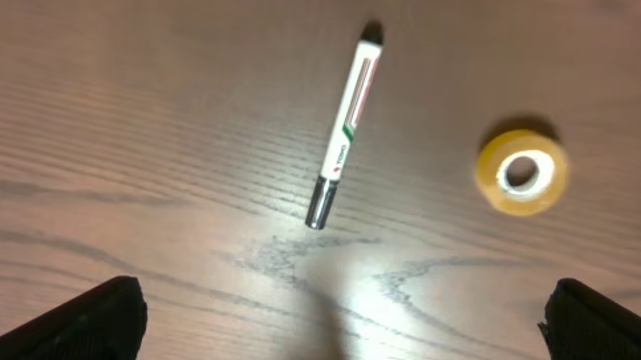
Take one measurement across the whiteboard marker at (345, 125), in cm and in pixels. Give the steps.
Real size ~ 14.5 cm
Edge pixels: (314, 227), (377, 23)
Size in the image = sqrt((377 - 314)**2 + (227 - 23)**2) = 214 px
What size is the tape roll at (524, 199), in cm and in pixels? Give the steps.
Real size ~ 5.8 cm
Edge pixels: (477, 173), (568, 173)
Size in the image = 568 - 477 = 91 px
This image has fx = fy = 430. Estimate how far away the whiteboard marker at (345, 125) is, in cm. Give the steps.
Distance = focal length * real size / size in the image = 430 * 14.5 / 214 = 29.1 cm
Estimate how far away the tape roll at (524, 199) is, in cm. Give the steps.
Distance = focal length * real size / size in the image = 430 * 5.8 / 91 = 27.4 cm
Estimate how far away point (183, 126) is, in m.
0.30
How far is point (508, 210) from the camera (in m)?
0.28
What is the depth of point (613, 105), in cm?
28.5
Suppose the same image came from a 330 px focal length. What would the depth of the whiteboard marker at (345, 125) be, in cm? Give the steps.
Distance = focal length * real size / size in the image = 330 * 14.5 / 214 = 22.4 cm
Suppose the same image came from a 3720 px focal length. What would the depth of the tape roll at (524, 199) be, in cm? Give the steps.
Distance = focal length * real size / size in the image = 3720 * 5.8 / 91 = 237.1 cm
